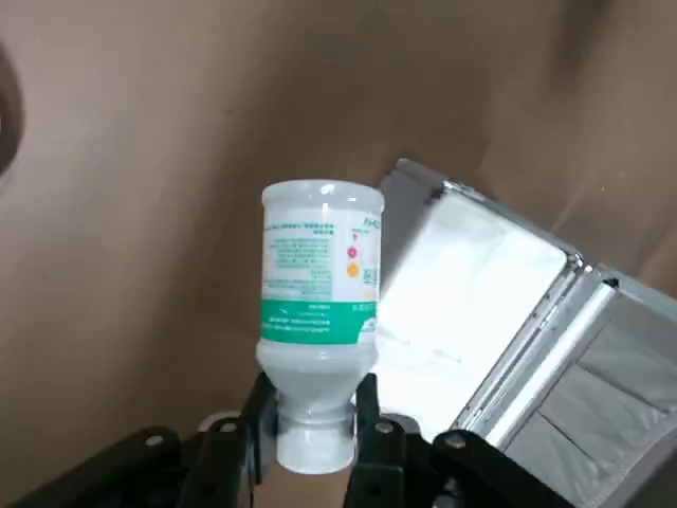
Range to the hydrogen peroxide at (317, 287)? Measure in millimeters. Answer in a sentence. The range from the camera to the hydrogen peroxide at (317, 287) is 131 mm.
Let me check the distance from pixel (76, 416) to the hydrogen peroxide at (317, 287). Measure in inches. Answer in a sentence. The vector from pixel (76, 416) to the hydrogen peroxide at (317, 287) has a length of 17.4 in.
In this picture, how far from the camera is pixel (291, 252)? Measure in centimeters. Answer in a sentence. The z-distance from the camera to pixel (291, 252) is 13.4 cm.
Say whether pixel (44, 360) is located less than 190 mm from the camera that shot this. No
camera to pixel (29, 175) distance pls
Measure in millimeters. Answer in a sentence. The camera is separated from pixel (29, 175) by 340 mm.
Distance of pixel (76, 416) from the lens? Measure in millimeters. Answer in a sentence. Pixel (76, 416) has a depth from the camera of 437 mm.
